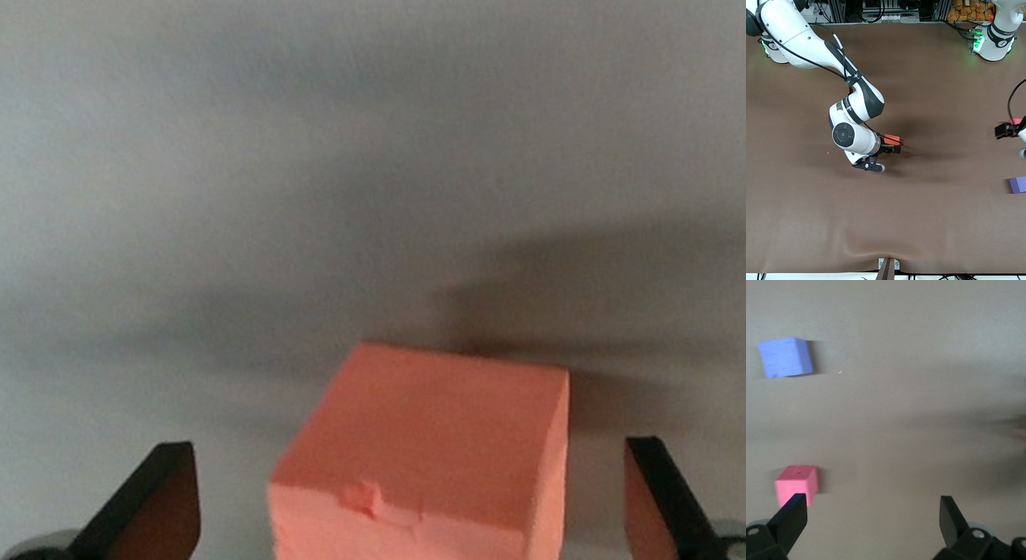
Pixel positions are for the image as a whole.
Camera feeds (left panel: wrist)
The off-center distance of the orange block at (419, 505) from the gripper centerline is 0.1 inches to the right.
